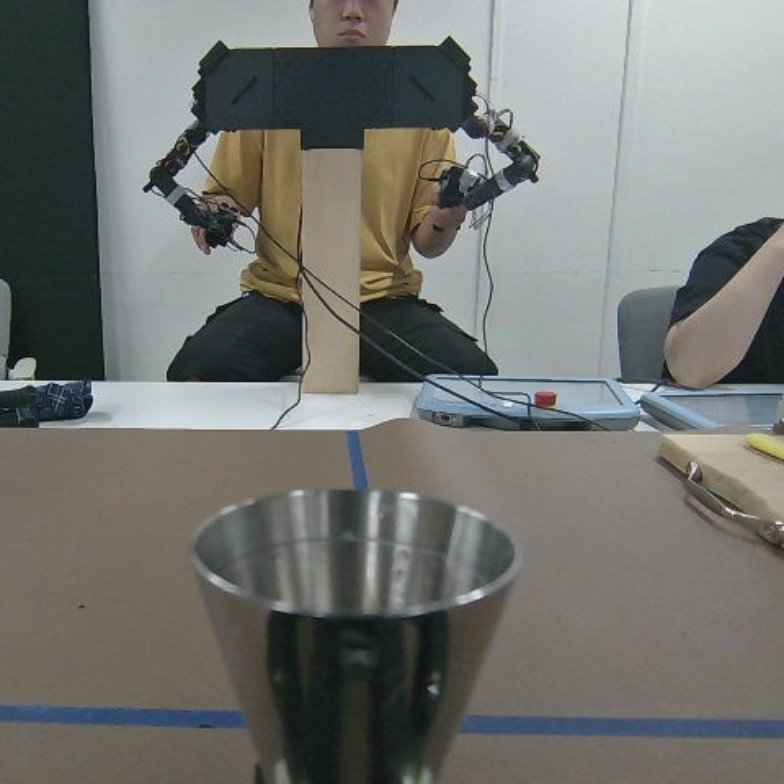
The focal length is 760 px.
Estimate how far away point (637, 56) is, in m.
2.32
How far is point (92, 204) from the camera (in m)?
2.33
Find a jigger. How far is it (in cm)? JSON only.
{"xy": [369, 641], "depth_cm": 17.7}
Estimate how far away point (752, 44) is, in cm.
230.3
